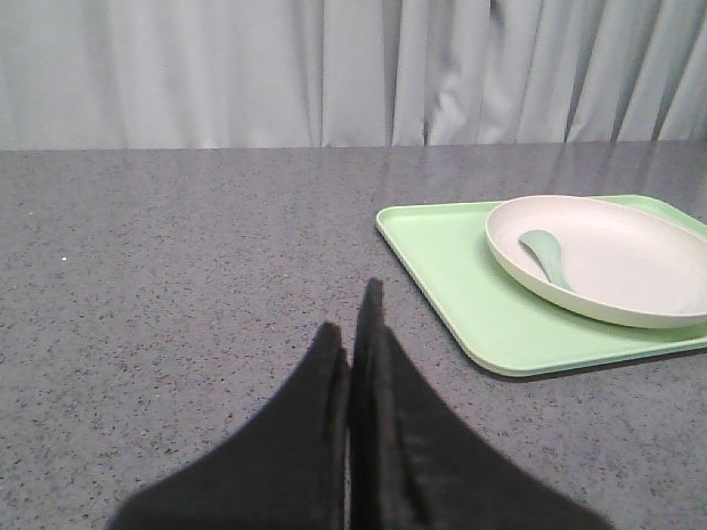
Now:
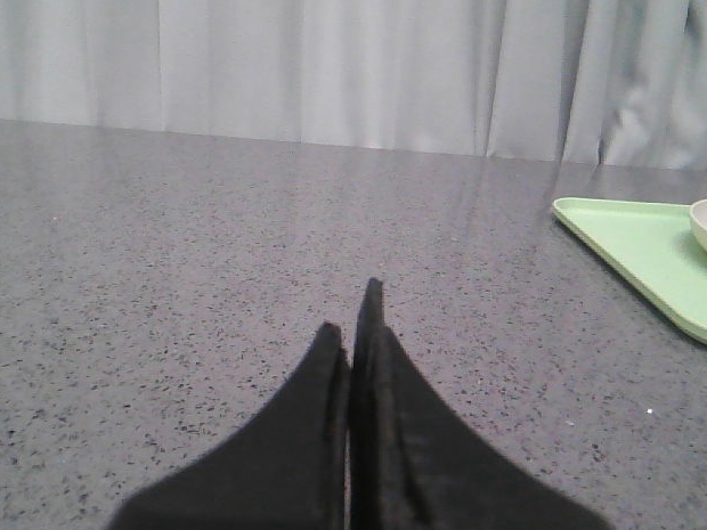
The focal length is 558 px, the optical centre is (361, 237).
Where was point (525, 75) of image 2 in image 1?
[349, 68]
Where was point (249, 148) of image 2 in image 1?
[66, 165]
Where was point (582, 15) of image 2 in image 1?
[397, 6]
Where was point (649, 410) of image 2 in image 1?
hidden
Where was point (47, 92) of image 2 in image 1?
out of view
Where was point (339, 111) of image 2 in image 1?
[164, 112]
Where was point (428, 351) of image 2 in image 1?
hidden
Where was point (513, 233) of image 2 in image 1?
[340, 255]
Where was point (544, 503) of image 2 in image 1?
on the gripper
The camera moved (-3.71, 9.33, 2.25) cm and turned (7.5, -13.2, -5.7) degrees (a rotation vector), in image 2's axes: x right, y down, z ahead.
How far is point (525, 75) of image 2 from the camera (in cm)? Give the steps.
Match in image 1: (349, 68)
Lens distortion: small
Without the rotation = (349, 68) rotated by (-7.5, 13.2, 5.7) degrees = (491, 148)
Parallax in y = 148 - 75 = 73 px
Pixels from centre = 148 - 237 = -89 px
Depth = (focal length × move down - pixels from centre × move ahead) / parallax = (558 × 9.33 - (-89) × 2.25) / 73 = (5206.14 - (-200.25)) / 73 = 5406.39 / 73 = 74.1 cm
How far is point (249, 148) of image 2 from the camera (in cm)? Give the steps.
Match in image 1: (66, 165)
Lens distortion: small
Without the rotation = (66, 165) rotated by (-7.5, 13.2, 5.7) degrees = (221, 221)
Parallax in y = 221 - 148 = 73 px
Pixels from centre = 221 - 237 = -16 px
Depth = (focal length × move down - pixels from centre × move ahead) / parallax = (558 × 9.33 - (-16) × 2.25) / 73 = (5206.14 - (-36)) / 73 = 5242.14 / 73 = 71.8 cm
